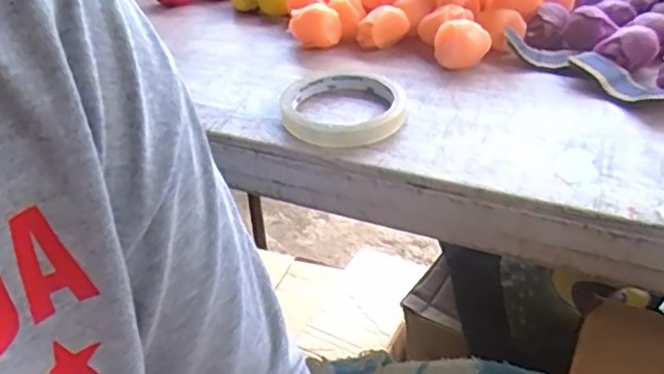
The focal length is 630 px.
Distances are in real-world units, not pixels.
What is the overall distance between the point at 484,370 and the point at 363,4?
32.5 cm

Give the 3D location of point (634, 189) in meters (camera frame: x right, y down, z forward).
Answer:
(0.182, 0.001, 0.378)

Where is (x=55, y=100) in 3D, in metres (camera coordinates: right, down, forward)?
(-0.086, -0.027, 0.197)

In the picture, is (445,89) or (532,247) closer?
(532,247)

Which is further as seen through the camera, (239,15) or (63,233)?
(239,15)

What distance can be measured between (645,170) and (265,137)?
0.249 m

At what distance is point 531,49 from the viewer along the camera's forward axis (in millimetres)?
512

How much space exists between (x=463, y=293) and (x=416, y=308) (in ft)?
0.210

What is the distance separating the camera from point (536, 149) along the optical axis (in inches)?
16.12

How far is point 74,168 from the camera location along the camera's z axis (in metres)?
0.205

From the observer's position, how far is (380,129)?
16.84 inches

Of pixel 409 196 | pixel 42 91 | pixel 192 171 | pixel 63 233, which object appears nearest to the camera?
pixel 42 91

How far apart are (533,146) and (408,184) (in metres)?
0.088

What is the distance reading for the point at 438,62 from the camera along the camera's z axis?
519mm

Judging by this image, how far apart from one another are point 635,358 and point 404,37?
0.313 metres

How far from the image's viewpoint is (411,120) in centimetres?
44.8

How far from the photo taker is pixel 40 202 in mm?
209

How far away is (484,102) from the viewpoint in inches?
18.14

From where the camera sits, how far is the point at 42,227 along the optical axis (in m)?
0.213

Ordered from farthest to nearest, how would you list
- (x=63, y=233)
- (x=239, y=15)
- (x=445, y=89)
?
(x=239, y=15)
(x=445, y=89)
(x=63, y=233)

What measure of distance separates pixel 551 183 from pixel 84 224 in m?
0.277

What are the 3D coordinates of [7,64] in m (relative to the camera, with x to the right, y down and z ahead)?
(-0.098, -0.037, 0.189)

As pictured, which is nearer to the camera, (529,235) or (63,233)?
(63,233)
